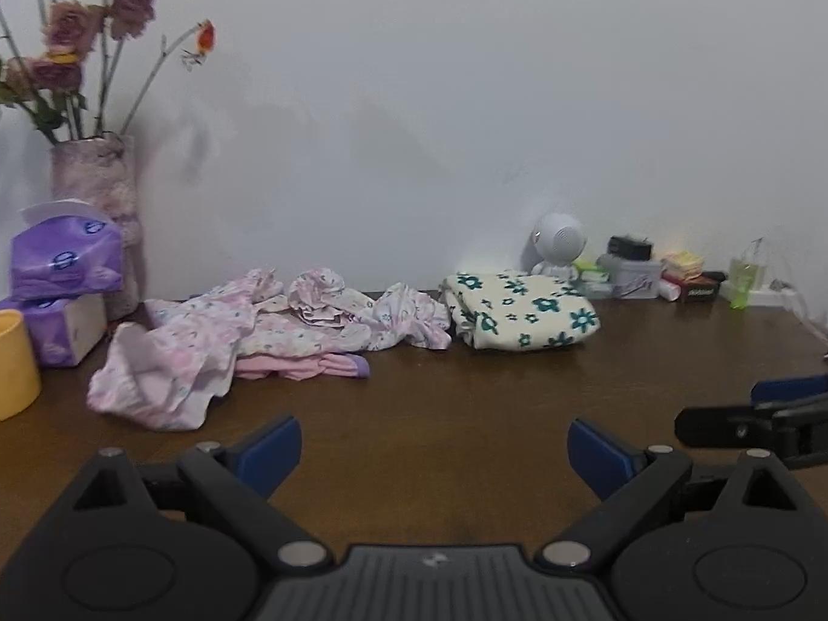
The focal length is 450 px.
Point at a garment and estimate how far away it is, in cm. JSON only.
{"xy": [508, 310], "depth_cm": 49.4}
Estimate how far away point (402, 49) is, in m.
0.570
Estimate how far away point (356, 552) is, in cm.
6.0
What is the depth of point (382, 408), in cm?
36.8
